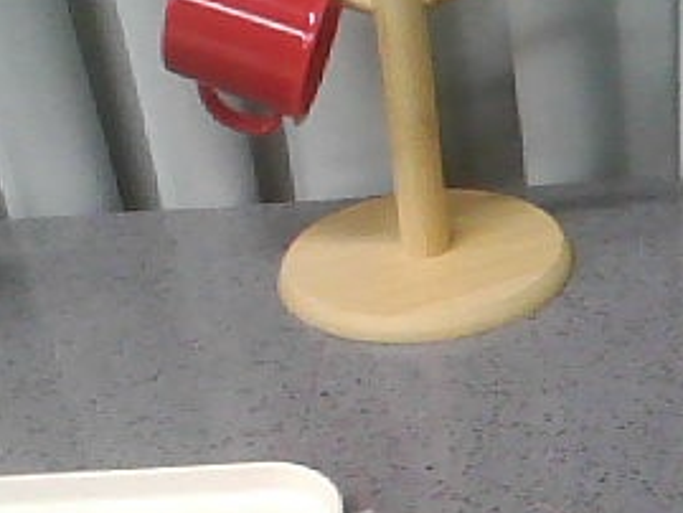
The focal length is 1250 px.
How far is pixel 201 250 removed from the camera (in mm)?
694

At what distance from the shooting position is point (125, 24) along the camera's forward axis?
2.304ft

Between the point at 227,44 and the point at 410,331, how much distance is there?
0.490ft

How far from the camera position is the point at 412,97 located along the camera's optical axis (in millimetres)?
592

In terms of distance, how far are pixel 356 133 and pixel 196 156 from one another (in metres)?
0.094

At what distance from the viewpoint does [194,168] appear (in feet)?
2.426

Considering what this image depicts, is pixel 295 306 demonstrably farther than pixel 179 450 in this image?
Yes

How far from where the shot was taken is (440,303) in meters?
0.581

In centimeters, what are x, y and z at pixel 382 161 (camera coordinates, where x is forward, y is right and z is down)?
(71.8, 2.3, -5.4)

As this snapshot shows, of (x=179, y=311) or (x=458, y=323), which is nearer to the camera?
(x=458, y=323)

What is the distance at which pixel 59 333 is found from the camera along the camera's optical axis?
630 millimetres

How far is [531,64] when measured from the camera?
2.273ft

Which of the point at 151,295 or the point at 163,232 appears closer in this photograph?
the point at 151,295

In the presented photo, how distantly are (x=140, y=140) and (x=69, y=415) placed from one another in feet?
0.768

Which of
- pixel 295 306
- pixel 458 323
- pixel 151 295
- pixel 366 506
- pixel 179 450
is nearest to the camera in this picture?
pixel 366 506

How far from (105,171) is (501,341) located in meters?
0.300

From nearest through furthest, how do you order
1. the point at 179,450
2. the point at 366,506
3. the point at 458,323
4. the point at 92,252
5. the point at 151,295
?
the point at 366,506
the point at 179,450
the point at 458,323
the point at 151,295
the point at 92,252

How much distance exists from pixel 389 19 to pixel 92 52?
0.753ft

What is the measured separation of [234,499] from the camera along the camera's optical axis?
1.586 ft

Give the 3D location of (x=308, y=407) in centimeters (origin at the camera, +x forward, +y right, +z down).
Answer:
(53.9, -1.4, 6.5)

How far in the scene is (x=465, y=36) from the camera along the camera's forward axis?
27.85 inches

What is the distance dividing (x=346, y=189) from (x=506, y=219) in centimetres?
11.9

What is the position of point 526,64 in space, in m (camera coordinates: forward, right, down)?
(0.693, 0.102, -0.106)
